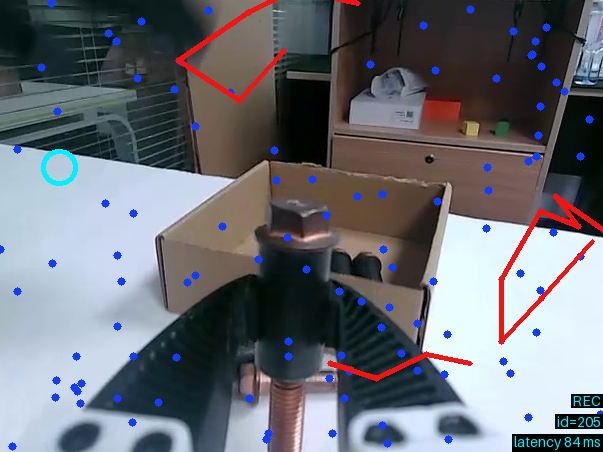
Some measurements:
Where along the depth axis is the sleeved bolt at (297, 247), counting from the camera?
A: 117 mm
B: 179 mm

A

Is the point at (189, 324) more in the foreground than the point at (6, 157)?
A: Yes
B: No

A

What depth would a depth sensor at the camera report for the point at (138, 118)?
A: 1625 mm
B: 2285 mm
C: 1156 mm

C

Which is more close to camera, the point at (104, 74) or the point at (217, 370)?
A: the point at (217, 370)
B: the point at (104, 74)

A

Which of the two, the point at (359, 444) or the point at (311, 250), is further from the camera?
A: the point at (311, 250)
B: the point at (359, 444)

A

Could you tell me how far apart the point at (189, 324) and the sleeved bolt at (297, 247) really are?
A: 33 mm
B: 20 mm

A

